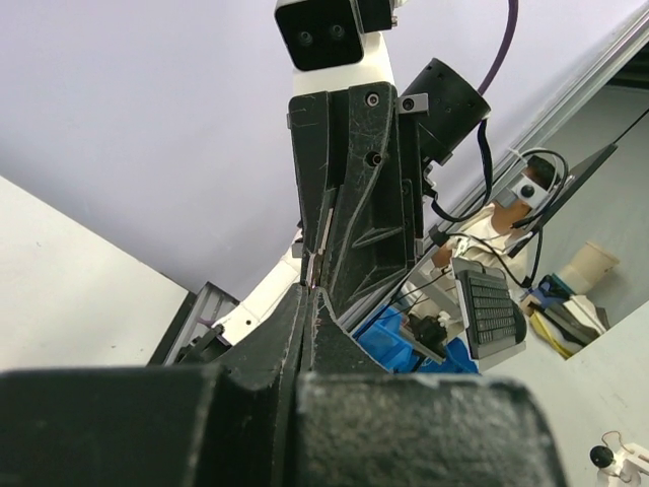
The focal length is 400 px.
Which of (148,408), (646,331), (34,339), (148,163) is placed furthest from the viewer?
(646,331)

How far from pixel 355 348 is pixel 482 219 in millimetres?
724

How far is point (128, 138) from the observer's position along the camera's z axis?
721 millimetres

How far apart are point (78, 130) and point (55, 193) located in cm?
13.8

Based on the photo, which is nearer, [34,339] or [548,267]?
[34,339]

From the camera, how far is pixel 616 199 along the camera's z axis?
2911 mm

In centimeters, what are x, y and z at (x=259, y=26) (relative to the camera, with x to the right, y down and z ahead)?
(-10.4, -36.4, 65.1)

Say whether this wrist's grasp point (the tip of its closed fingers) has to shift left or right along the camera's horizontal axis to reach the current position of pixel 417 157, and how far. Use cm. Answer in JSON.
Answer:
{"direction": "right", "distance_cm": 5.8}

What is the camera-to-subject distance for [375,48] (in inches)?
8.62

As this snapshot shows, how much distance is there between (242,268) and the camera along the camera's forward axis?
0.834 meters

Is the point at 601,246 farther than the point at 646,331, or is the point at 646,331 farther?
the point at 601,246

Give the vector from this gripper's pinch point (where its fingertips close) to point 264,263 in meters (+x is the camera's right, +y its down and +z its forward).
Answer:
(-0.116, 0.015, 0.681)

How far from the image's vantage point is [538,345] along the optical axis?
2.493m

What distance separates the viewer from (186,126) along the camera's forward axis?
71.4 centimetres

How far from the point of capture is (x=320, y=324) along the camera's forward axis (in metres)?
0.103

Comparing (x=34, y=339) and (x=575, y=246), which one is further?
(x=575, y=246)

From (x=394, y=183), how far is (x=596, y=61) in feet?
2.168

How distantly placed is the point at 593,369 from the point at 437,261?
1.933 meters

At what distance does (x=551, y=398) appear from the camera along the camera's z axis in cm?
223.4

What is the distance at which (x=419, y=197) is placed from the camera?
8.85 inches

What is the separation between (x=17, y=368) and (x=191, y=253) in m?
0.376

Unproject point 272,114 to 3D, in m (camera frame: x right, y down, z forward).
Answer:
(-0.089, -0.238, 0.708)

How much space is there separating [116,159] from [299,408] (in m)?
0.819

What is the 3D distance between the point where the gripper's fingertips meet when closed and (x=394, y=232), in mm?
78

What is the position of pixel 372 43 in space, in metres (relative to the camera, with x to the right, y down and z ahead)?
(0.028, -0.113, 0.219)

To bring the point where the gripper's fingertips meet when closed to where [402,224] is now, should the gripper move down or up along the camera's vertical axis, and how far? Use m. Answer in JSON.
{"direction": "up", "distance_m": 0.030}

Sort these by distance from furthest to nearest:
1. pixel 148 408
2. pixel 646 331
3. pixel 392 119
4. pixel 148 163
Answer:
1. pixel 646 331
2. pixel 148 163
3. pixel 392 119
4. pixel 148 408
